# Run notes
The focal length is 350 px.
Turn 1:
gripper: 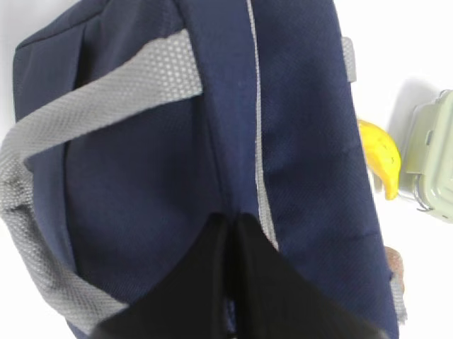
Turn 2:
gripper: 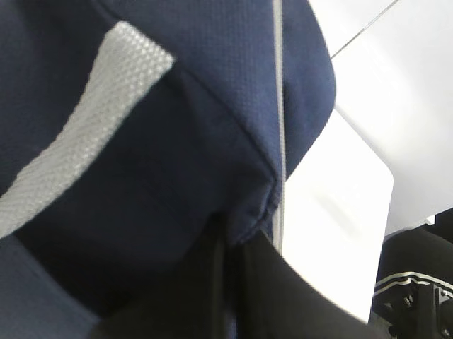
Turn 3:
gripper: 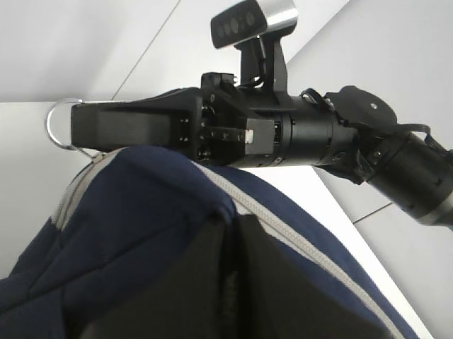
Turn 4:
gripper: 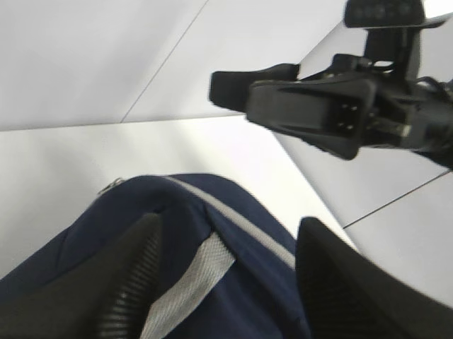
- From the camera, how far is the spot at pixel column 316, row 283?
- 10.0 centimetres
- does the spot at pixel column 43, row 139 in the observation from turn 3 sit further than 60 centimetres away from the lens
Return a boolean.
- False
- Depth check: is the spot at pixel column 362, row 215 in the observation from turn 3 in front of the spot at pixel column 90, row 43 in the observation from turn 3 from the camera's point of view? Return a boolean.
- False
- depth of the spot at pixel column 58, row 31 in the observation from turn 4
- 32.5 centimetres
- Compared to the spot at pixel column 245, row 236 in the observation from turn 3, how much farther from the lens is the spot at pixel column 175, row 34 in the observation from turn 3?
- 31.8 centimetres
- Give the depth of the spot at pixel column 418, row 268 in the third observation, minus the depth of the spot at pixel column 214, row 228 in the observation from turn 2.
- 52.2 centimetres
